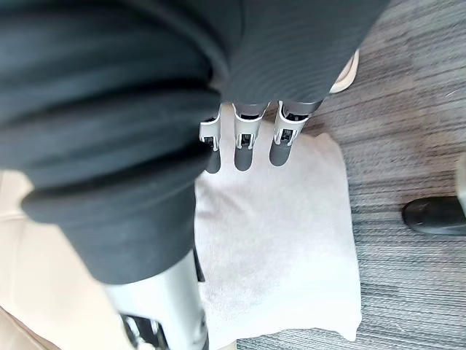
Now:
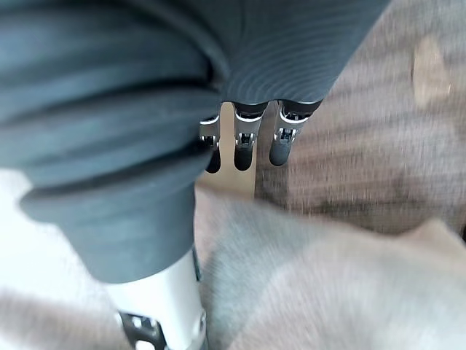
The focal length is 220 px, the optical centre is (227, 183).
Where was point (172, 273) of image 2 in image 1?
on the gripper
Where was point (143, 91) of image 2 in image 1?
on the gripper
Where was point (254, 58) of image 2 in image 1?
on the gripper
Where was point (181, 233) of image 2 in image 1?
on the gripper
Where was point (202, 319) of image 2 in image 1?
on the gripper
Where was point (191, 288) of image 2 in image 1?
on the gripper
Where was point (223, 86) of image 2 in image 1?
on the gripper
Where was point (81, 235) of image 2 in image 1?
on the gripper
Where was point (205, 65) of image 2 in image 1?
on the gripper
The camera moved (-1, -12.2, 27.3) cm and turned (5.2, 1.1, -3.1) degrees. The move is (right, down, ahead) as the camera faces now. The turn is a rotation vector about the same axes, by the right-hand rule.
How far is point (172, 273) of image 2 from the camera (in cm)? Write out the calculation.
Same point in image 1: it moves with the camera, so can't triangulate
Estimated depth: about 6.4 cm
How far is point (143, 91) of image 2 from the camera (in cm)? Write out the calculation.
Same point in image 1: it moves with the camera, so can't triangulate
Estimated depth: about 4.6 cm
